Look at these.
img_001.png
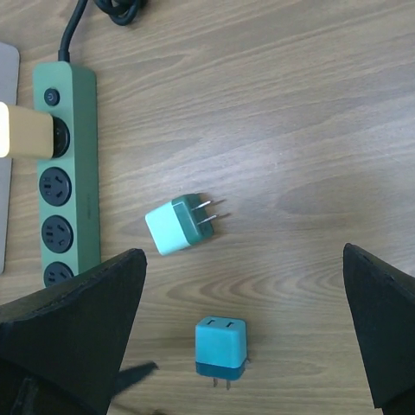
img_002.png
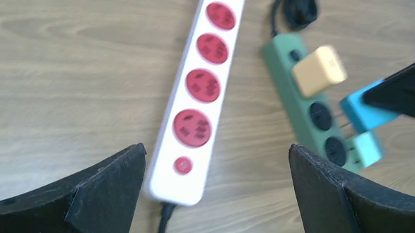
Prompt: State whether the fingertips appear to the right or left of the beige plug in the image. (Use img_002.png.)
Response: left

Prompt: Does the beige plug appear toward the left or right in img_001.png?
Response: left

